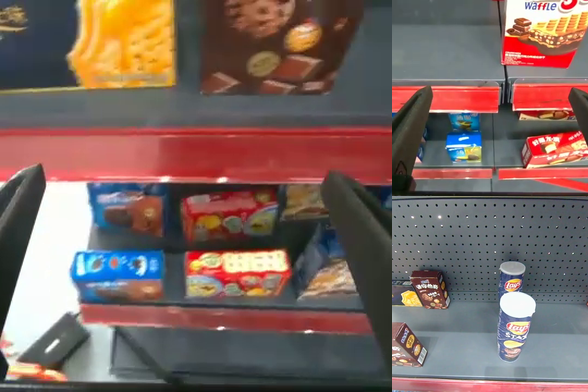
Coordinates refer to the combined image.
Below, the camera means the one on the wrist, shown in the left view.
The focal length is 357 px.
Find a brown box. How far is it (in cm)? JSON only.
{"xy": [280, 45], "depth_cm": 21.8}
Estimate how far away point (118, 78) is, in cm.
25.9
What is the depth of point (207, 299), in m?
0.59
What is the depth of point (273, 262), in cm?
53.5
